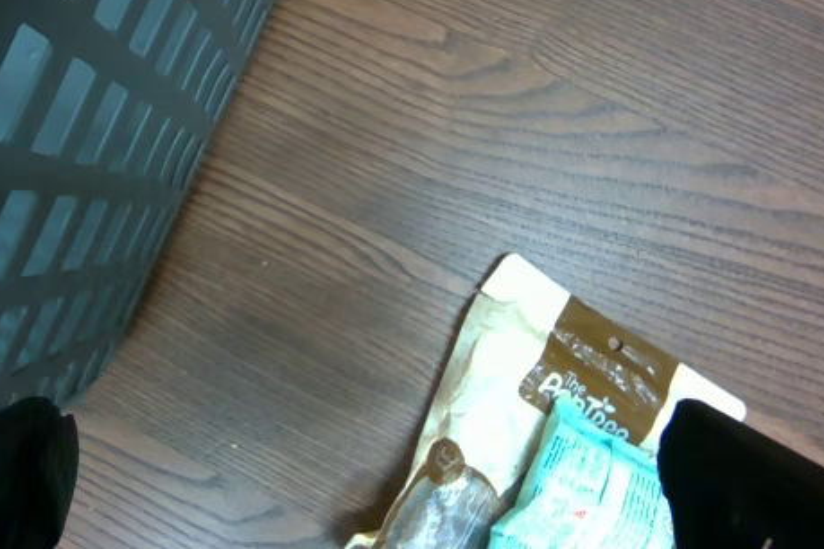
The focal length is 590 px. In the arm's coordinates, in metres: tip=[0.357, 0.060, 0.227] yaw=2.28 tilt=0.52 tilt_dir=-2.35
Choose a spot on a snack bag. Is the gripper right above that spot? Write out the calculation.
Snack bag: at (543, 352)
Going straight down, the gripper lands at: (365, 312)
Offset right in the image ≈ 0.096 m
Offset up in the image ≈ -0.019 m
Image right, in the arm's axes = (cos(yaw), sin(yaw)) = (cos(2.28), sin(2.28)) = (-0.651, 0.759)
Image up, in the arm's axes = (-sin(yaw), cos(yaw)) = (-0.759, -0.651)
Move = offset right × image right + offset up × image up = 0.096 × (-0.651, 0.759) + (-0.019) × (-0.759, -0.651) = (-0.048, 0.085) m
New position = tip + move = (0.357, 0.060) + (-0.048, 0.085) = (0.309, 0.145) m
Length of the move = √((-0.048)² + 0.085²) = 0.098 m
Lined up (within 0.02 m)? 0.098 ≥ 0.02, so no
